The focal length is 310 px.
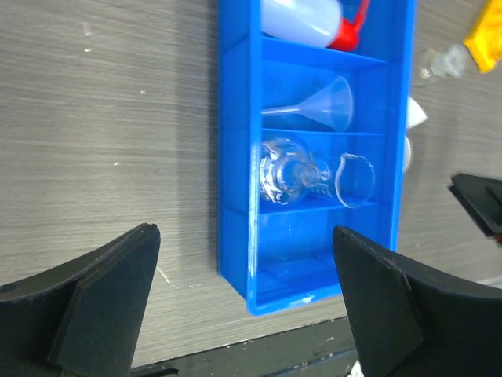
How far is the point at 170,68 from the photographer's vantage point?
0.303 metres

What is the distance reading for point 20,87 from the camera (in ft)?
0.823

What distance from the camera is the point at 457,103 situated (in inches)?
20.60

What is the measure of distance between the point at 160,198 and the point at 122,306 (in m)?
0.219

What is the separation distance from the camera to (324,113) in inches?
13.93

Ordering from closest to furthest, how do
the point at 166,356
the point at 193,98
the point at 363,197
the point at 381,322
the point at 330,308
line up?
the point at 381,322 → the point at 193,98 → the point at 166,356 → the point at 363,197 → the point at 330,308

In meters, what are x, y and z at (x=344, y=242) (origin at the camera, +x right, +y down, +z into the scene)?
(0.038, 0.022, 0.127)

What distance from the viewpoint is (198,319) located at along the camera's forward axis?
13.87 inches

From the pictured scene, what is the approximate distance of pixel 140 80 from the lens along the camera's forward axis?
0.292m

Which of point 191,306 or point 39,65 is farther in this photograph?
point 191,306

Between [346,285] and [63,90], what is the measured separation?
10.84 inches

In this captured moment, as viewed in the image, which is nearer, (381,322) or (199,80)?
(381,322)

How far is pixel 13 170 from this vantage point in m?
0.256

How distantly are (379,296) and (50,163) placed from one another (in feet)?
0.925

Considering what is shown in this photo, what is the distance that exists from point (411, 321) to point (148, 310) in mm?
305

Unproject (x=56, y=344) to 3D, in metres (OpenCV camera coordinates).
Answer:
(-0.044, 0.035, 0.069)

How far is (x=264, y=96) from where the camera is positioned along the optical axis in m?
0.346

